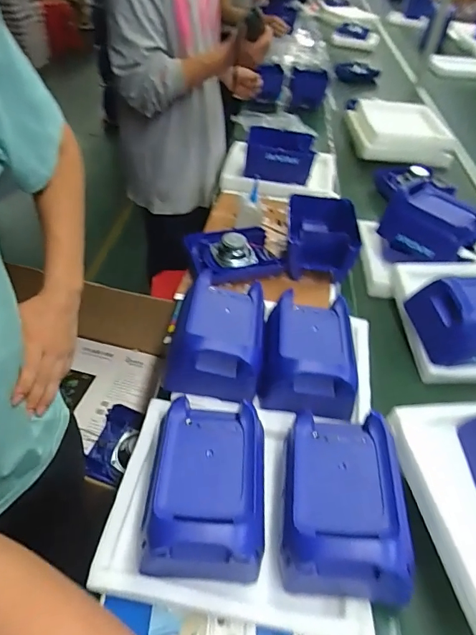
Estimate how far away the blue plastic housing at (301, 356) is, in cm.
76.8
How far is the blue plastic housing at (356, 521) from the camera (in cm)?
57.9
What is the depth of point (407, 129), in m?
1.524
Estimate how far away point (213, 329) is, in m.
0.714
